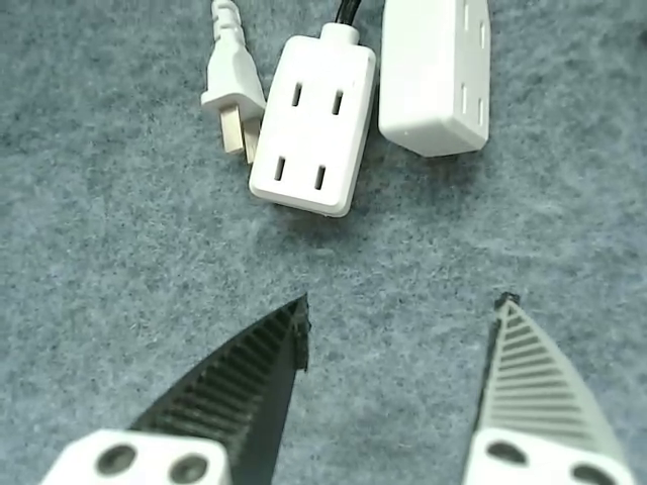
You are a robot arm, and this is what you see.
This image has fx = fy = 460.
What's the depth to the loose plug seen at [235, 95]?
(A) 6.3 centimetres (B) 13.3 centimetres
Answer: (B) 13.3 centimetres
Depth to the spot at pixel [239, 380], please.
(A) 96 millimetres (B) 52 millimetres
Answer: (A) 96 millimetres
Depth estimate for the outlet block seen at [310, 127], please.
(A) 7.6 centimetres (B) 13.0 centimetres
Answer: (B) 13.0 centimetres
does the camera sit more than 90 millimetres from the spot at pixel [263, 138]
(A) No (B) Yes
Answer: (B) Yes
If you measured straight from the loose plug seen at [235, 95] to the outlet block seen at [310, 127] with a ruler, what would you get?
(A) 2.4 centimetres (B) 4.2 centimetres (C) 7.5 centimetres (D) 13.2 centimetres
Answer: (A) 2.4 centimetres
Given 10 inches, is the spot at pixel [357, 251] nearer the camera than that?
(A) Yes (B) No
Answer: (A) Yes
